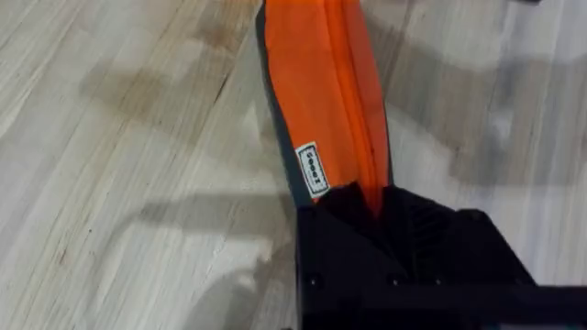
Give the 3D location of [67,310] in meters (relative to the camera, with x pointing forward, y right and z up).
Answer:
(0.236, -0.158, -0.100)

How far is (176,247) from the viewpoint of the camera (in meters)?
0.252

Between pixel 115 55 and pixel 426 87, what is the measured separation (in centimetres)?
27.3

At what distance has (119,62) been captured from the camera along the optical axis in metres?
0.280

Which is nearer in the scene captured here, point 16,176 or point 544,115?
point 16,176

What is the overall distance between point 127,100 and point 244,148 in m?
0.104

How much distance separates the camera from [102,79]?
27.5 centimetres

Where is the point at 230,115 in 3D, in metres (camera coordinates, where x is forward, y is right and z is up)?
(0.279, -0.050, 0.044)

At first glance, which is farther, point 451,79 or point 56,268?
point 451,79

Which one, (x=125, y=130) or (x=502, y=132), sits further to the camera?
(x=502, y=132)

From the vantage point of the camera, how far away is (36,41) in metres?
0.277

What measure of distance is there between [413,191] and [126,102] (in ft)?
0.816

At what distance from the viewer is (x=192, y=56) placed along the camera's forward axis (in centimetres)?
28.7

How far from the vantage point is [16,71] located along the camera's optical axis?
26.9 cm

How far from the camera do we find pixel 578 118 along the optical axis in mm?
313

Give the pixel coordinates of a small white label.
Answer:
(312, 169)

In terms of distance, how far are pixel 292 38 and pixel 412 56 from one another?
0.155 meters

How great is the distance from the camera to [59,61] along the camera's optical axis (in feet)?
0.901
